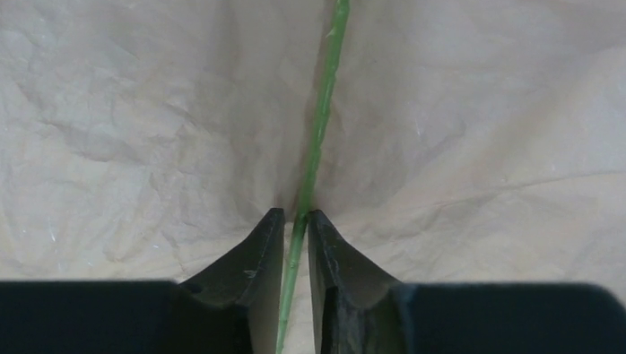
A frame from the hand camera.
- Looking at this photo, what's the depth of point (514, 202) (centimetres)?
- Approximately 14 centimetres.
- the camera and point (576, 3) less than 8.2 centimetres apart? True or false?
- False.
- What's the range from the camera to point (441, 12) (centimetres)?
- Approximately 12 centimetres.
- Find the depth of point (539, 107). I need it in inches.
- Approximately 5 inches.
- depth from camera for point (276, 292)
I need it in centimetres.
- Approximately 11 centimetres.
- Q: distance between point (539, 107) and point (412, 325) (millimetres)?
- Approximately 124 millimetres.
